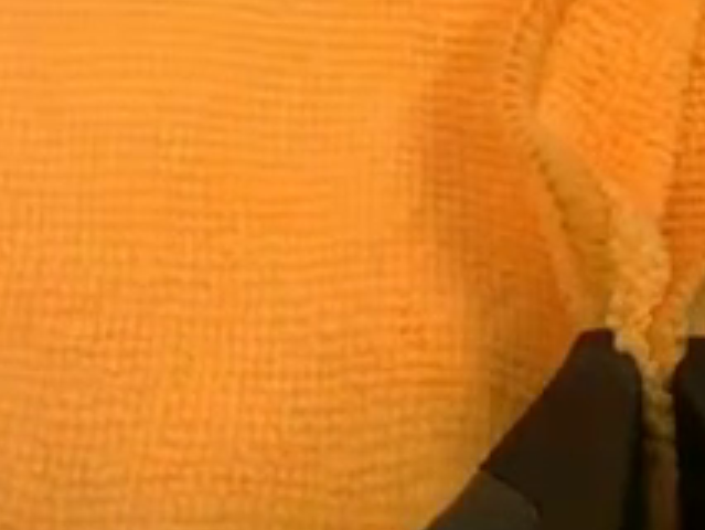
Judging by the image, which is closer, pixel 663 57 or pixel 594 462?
pixel 594 462

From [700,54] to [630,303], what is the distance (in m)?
0.04

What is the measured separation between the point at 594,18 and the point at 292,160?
4.0cm

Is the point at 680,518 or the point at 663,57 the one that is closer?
the point at 680,518

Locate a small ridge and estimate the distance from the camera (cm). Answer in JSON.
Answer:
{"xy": [577, 144], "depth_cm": 11.8}

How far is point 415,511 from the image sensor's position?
113mm

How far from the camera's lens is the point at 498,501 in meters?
0.07

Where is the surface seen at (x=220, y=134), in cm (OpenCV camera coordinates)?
(-1.5, -1.5, 12.9)

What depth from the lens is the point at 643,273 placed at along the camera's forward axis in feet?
0.34

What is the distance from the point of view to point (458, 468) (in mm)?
113

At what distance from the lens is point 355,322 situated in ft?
0.39

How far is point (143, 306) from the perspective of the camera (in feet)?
0.40

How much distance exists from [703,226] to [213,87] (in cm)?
6.0

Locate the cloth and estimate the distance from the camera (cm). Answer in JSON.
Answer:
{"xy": [627, 250], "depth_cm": 10.5}

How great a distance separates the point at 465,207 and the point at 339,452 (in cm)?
3.0

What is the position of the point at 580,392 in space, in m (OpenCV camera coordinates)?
(0.020, 0.011, 0.090)

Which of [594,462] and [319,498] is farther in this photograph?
[319,498]

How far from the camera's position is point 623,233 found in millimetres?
105

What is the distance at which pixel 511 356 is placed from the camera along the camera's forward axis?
4.55 inches
